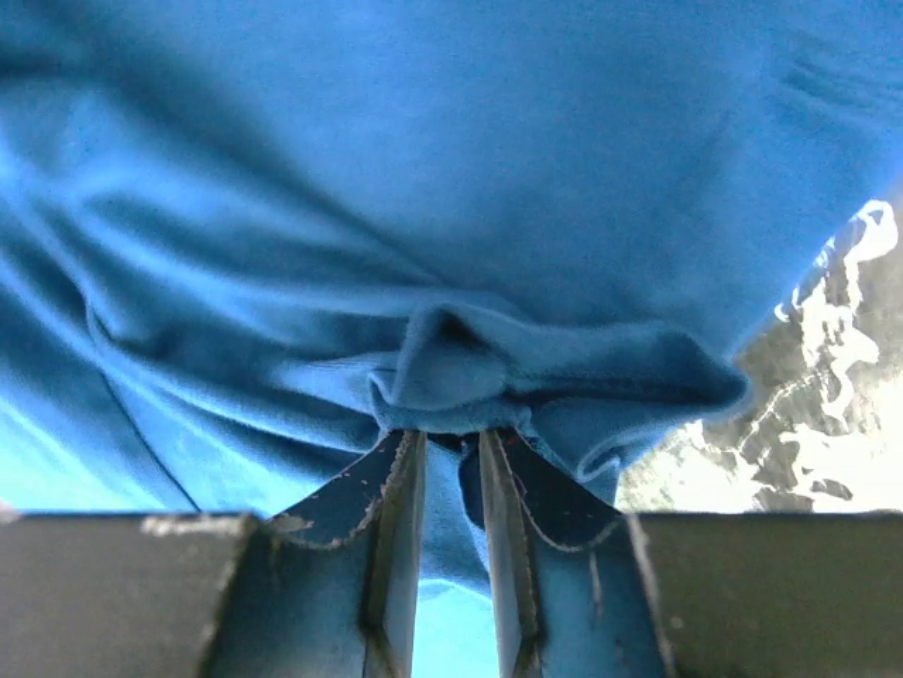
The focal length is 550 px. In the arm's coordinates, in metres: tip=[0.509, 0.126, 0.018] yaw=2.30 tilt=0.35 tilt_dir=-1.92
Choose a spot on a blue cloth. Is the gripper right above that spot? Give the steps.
Blue cloth: pixel (302, 229)
Going straight down, the gripper lands at: (450, 417)
Offset right in the image ≈ -0.031 m
Offset up in the image ≈ 0.052 m
Image right, in the arm's axes = (cos(yaw), sin(yaw)) = (cos(2.30), sin(2.30)) = (-0.666, 0.746)
Image up, in the arm's axes = (-sin(yaw), cos(yaw)) = (-0.746, -0.666)
Move = offset right × image right + offset up × image up = -0.031 × (-0.666, 0.746) + 0.052 × (-0.746, -0.666) = (-0.018, -0.058) m
Goal = tip + move = (0.509, 0.126) + (-0.018, -0.058) = (0.491, 0.068) m
Length of the move = √((-0.018)² + (-0.058)²) = 0.061 m
Lined up (within 0.02 m)? 0.061 ≥ 0.02, so no
